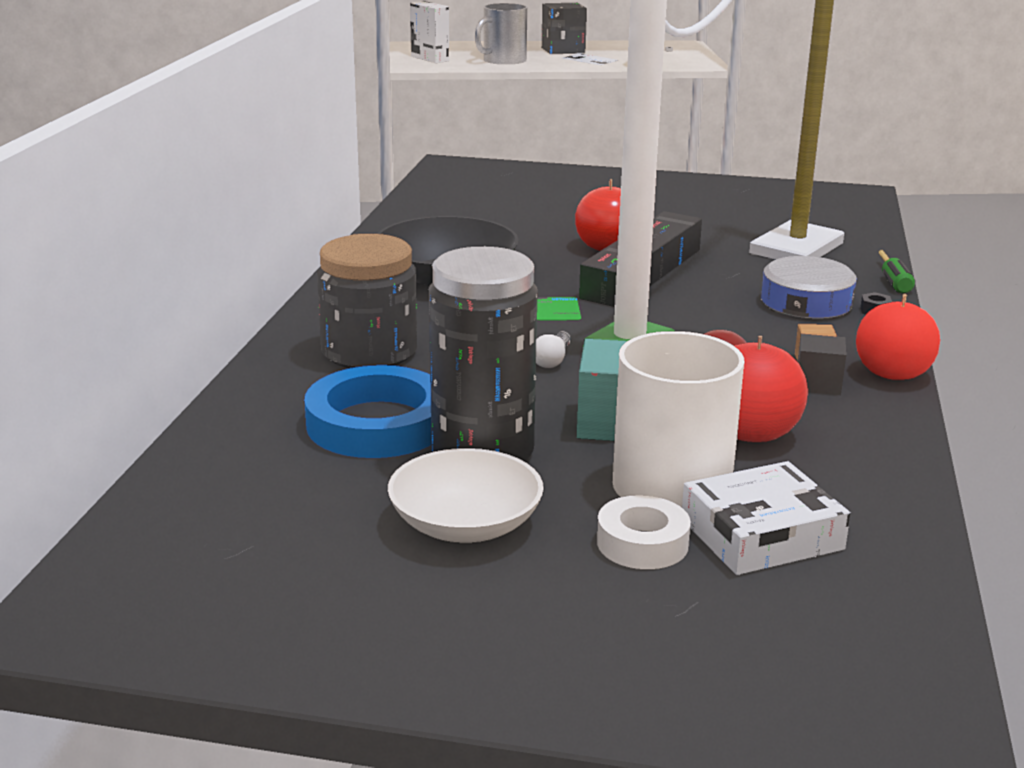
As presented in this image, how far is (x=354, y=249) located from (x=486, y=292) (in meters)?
0.241

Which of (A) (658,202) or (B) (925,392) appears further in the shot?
(A) (658,202)

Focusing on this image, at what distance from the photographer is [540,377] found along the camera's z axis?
3.575ft

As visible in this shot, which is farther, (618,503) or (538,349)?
(538,349)

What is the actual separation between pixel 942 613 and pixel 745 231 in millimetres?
704

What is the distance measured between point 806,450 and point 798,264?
309mm

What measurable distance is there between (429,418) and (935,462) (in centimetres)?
37.5

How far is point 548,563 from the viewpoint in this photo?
2.756 ft

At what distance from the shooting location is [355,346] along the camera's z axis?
3.552 feet

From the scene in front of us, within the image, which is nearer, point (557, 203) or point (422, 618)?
point (422, 618)

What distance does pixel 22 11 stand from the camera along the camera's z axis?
409.9 centimetres

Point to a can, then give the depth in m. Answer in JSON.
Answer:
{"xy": [808, 288], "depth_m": 1.191}

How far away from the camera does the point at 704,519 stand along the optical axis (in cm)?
85.8

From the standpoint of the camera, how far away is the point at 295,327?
117.7 cm

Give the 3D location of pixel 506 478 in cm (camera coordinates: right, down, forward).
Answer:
(-0.4, 6.5, 90.7)

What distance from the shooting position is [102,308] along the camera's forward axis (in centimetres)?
108.3

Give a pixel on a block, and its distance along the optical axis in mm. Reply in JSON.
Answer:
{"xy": [822, 362], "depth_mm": 1057}

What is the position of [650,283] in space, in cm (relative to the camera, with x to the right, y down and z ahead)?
(13.5, -9.8, 127.6)

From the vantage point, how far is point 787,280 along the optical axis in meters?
1.201
